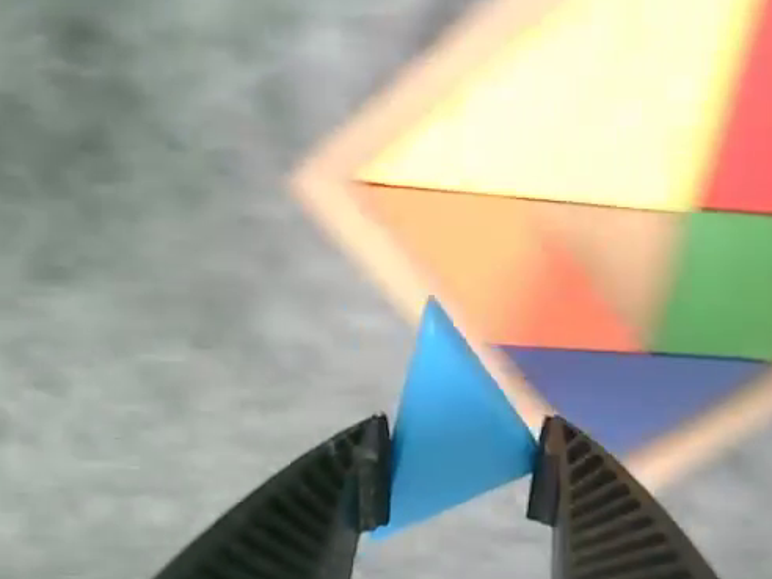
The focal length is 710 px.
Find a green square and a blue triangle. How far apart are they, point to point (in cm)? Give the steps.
Green square: at (746, 264), depth ≈ 16.7 cm
Blue triangle: at (626, 397), depth ≈ 18.2 cm
Gap in the image plane ≈ 4.0 cm
Depth gap = 18.2 − 16.7 = 1.5 cm
Straight-line distance = √(gap in the image plane² + depth gap²) = √(4.0² + 1.5²) = 4.3 cm
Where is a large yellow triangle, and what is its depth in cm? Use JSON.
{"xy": [600, 107], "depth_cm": 15.1}
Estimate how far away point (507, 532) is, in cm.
20.5
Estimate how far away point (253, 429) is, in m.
0.19
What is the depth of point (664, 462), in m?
0.19
